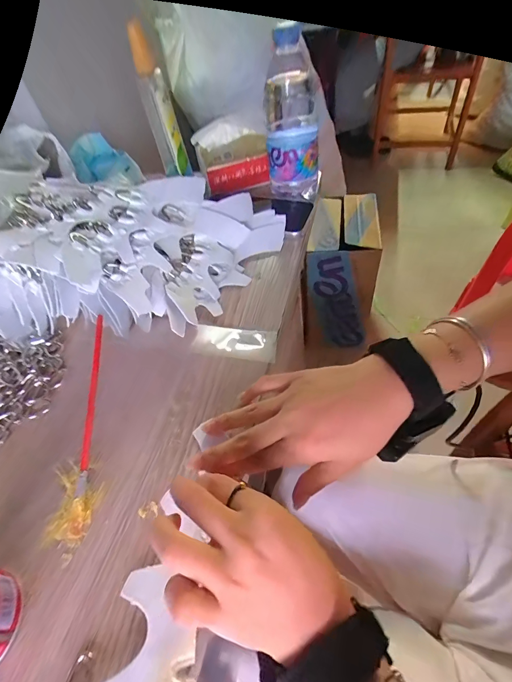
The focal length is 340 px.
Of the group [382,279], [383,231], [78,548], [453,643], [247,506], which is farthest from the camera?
[383,231]

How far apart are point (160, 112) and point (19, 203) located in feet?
0.677

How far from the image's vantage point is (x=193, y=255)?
16.27 inches

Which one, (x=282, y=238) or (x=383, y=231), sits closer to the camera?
(x=282, y=238)

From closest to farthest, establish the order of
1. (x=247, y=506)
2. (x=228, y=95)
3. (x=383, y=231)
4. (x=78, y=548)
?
(x=247, y=506), (x=78, y=548), (x=228, y=95), (x=383, y=231)

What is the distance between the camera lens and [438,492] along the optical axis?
0.370 meters

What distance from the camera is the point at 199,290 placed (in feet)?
1.293

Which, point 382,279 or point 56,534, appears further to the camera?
point 382,279

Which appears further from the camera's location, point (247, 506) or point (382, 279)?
point (382, 279)

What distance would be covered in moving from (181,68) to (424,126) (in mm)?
792

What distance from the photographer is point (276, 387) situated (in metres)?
0.282

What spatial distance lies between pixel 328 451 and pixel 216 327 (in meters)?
0.183

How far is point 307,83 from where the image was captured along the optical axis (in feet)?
1.303

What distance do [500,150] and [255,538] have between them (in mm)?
1521

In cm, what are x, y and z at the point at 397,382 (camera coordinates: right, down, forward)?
(10.1, 3.0, 24.1)

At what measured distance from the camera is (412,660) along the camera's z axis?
1.035ft

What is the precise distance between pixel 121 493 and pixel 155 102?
0.448 meters

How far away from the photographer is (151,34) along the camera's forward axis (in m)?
0.947

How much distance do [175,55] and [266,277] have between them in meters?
0.909

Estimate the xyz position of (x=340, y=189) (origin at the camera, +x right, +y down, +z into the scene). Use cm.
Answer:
(26.9, -48.3, 107.3)

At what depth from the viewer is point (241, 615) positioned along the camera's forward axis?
175 mm

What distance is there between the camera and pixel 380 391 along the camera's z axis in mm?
236

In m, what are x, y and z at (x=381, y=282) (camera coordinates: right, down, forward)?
(0.417, -0.194, 1.121)
